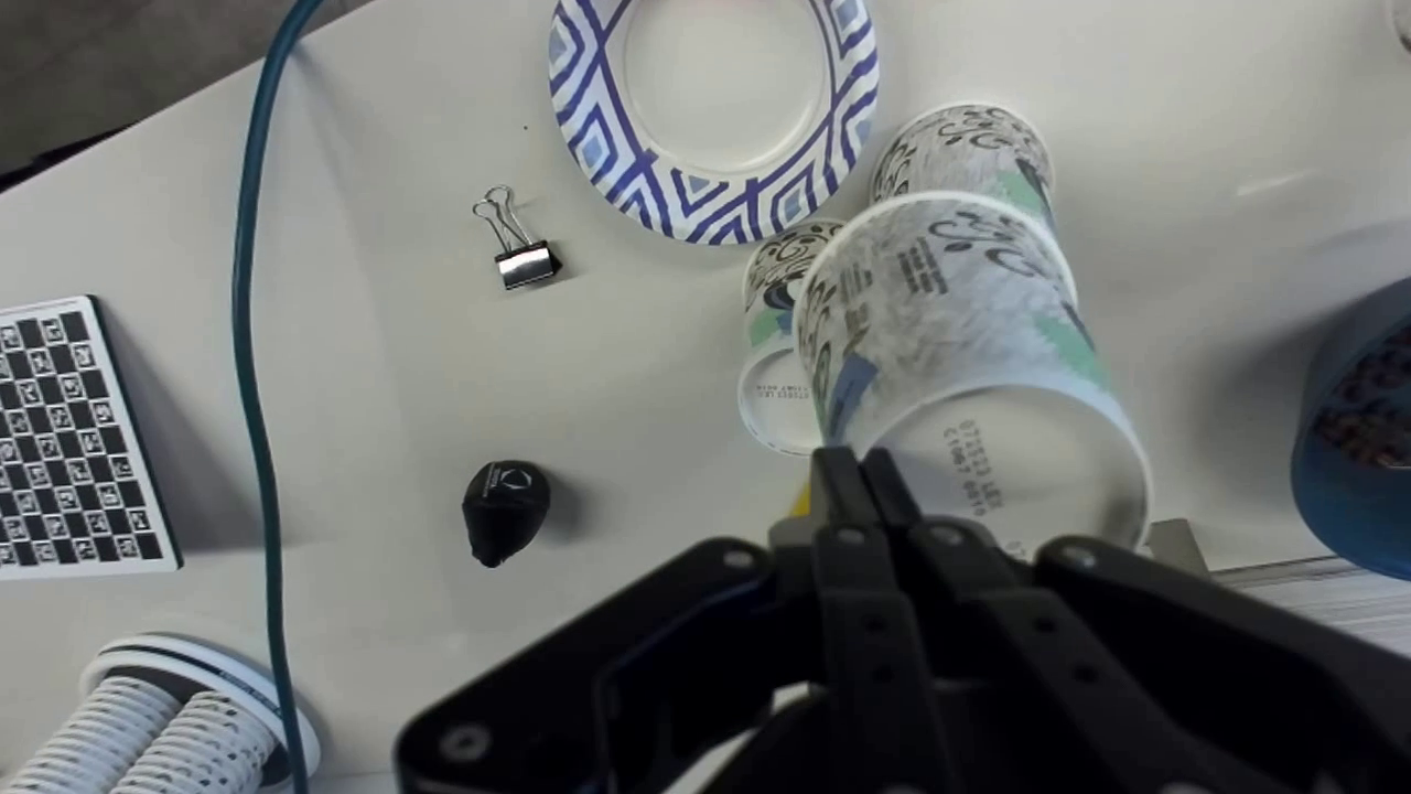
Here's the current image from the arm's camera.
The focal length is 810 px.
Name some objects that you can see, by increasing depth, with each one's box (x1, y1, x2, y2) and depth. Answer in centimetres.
1. blue patterned paper plate: [549, 0, 880, 245]; 41.1 cm
2. blue cup: [1291, 279, 1411, 580]; 45.0 cm
3. black binder clip: [473, 185, 562, 290]; 46.1 cm
4. small black object: [462, 461, 550, 568]; 52.5 cm
5. checkered marker board: [0, 297, 181, 580]; 59.1 cm

